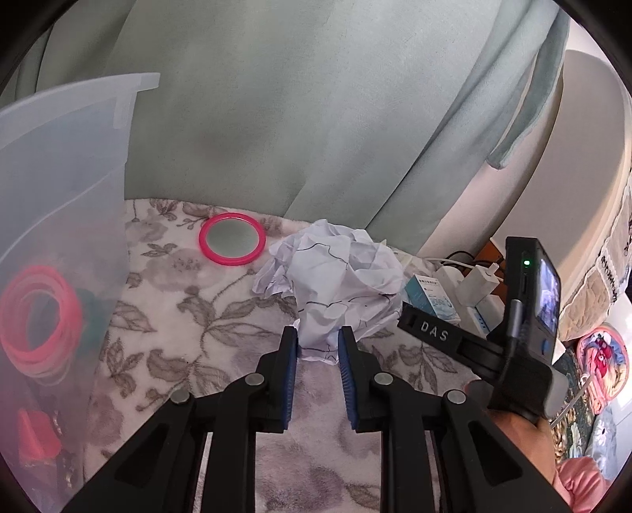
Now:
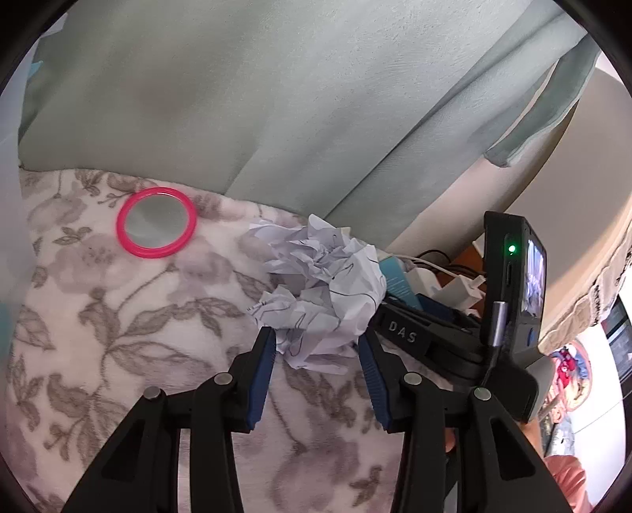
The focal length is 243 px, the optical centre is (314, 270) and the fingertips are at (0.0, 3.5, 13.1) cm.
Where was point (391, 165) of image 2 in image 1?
[410, 182]
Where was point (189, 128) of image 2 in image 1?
[250, 165]
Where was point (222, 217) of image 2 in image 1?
[283, 234]
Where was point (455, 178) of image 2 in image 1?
[466, 184]
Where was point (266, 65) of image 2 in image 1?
[302, 112]
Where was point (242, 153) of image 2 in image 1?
[293, 183]
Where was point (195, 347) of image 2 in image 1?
[276, 325]
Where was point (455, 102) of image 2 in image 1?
[452, 123]
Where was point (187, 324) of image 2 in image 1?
[268, 310]
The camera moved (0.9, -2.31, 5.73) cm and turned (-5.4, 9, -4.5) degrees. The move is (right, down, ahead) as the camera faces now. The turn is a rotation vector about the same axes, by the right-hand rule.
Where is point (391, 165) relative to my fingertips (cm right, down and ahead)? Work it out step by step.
Same point in image 1: (410, 182)
Lens distortion: too large to triangulate
Depth ≈ 20.3 cm
Right of the camera ≈ 7.2 cm
Down from the camera ≈ -9.8 cm
From the fingertips = (right, down, depth) - fingertips = (7.2, -9.8, 20.3) - (0.0, 3.5, 13.1) = (7.2, -13.3, 7.2) cm
Between the fingers? no
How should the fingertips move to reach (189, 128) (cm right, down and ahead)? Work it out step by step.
Same point in image 1: (250, 165)
Lens distortion: too large to triangulate
Depth ≈ 15.2 cm
Right of the camera ≈ -10.0 cm
Down from the camera ≈ -11.4 cm
From the fingertips = (right, down, depth) - fingertips = (-10.0, -11.4, 15.2) - (0.0, 3.5, 13.1) = (-10.0, -14.9, 2.1) cm
Between the fingers? no
